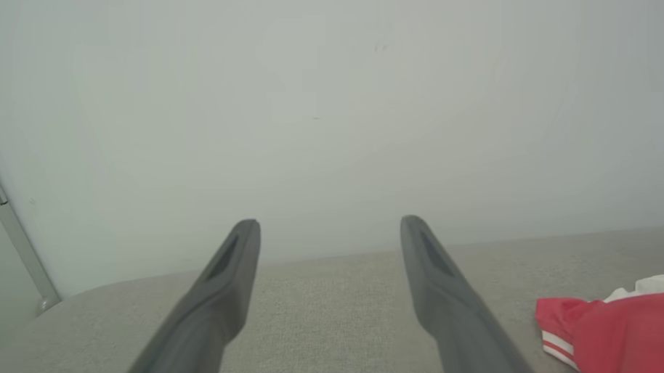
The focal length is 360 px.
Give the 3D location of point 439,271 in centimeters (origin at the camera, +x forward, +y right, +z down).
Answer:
(8.0, 2.5, 2.0)

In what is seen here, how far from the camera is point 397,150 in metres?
0.571

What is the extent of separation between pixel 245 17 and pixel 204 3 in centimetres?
5.9

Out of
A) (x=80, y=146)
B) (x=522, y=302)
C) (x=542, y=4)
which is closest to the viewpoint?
(x=522, y=302)

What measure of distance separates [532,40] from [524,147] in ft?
0.526

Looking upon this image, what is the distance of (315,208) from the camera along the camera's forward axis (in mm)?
607

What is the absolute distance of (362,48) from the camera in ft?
1.726

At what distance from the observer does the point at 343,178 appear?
23.16 inches

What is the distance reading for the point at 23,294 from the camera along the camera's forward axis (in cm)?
61.9

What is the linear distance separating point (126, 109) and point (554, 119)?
66.7 centimetres

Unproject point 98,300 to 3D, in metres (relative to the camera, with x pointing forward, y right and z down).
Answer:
(0.448, -0.296, 0.144)

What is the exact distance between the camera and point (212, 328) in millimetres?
75

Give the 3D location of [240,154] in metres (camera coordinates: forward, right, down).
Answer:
(0.583, -0.148, -0.050)

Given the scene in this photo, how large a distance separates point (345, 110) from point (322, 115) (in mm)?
36

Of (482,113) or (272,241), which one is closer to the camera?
(482,113)

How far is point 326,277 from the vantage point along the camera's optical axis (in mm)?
412

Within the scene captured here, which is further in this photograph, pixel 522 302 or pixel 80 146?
pixel 80 146

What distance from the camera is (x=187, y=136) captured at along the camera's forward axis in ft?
1.888

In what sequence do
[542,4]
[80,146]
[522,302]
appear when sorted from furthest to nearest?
[80,146] > [542,4] > [522,302]

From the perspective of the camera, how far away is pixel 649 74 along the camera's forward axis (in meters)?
0.522

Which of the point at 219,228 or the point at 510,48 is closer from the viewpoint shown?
the point at 510,48

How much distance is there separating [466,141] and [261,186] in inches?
13.45

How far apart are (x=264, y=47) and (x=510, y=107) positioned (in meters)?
0.381
